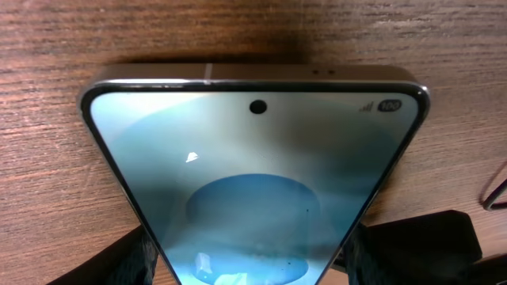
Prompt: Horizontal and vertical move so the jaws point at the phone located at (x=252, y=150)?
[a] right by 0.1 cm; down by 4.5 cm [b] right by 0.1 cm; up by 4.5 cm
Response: b

